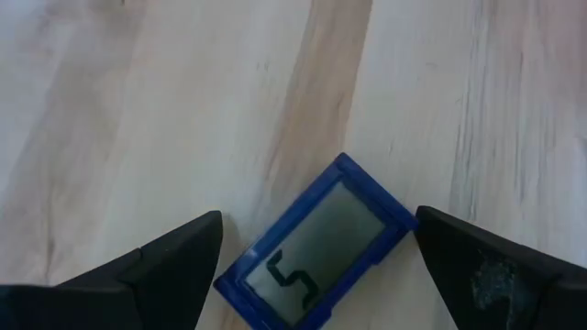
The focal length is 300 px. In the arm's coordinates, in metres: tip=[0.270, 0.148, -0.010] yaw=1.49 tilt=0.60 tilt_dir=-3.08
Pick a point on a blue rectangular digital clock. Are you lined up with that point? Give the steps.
Blue rectangular digital clock: at (345, 223)
Spot straight below the gripper: (322, 219)
Gap right in the picture: about 0.007 m
Gap up in the picture: about -0.001 m
Picture right, in the arm's axes = (cos(yaw), sin(yaw)) = (cos(1.49), sin(1.49)) = (0.081, 0.997)
Picture up, in the arm's axes = (-sin(yaw), cos(yaw)) = (-0.997, 0.081)
Move = gap right * picture right + gap up * picture up = 0.007 * (0.081, 0.997) + (-0.001) * (-0.997, 0.081) = (0.002, 0.007) m
Goal = tip + move = (0.270, 0.148) + (0.002, 0.007) = (0.272, 0.155) m
Length of the move = sqrt(0.002^2 + 0.007^2) = 0.007 m
Lined up (within 0.02 m)? 0.007 < 0.02, so yes
